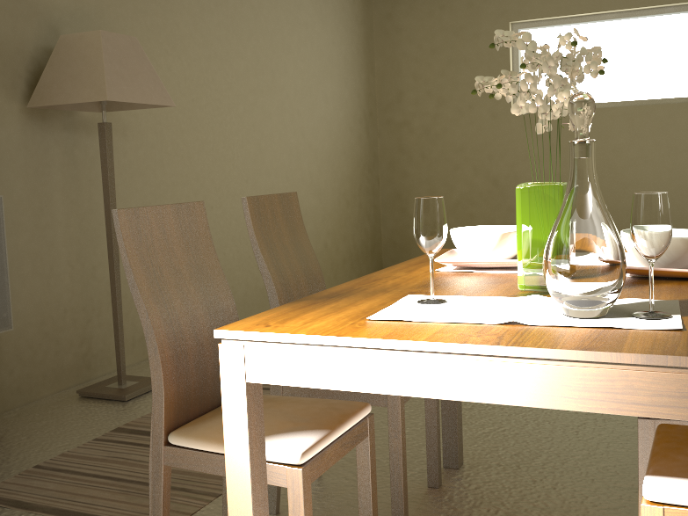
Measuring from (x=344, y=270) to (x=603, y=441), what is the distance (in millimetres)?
4308

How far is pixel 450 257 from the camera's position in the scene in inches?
91.0

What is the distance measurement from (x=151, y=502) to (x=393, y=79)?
6.26 metres

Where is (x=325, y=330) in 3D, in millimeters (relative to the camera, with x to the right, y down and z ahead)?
(-34, 138, 1481)

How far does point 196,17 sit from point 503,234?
3.58 meters

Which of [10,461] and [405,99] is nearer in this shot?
[10,461]

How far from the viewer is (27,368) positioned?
12.8 ft

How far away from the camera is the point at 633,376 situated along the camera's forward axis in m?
1.22

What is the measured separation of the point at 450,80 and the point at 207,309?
19.1 ft

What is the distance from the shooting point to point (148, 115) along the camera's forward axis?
467 centimetres

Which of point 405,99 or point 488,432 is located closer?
point 488,432

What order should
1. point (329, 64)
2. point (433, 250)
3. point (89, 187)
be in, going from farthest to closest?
point (329, 64) > point (89, 187) > point (433, 250)

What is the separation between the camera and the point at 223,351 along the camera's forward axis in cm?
154

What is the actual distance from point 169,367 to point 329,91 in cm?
520

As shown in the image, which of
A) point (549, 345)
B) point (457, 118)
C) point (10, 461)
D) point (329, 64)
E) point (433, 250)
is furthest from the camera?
point (457, 118)

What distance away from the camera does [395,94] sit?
7684 millimetres

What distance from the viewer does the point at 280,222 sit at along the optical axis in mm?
2594

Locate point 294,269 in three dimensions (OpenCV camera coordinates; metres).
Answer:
(-0.16, 0.04, 2.57)

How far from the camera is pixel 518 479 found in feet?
8.84

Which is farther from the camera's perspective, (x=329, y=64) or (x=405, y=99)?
(x=405, y=99)

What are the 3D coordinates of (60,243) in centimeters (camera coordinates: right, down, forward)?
(-146, -7, 407)

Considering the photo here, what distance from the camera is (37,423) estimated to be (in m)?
3.59

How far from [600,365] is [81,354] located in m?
3.50
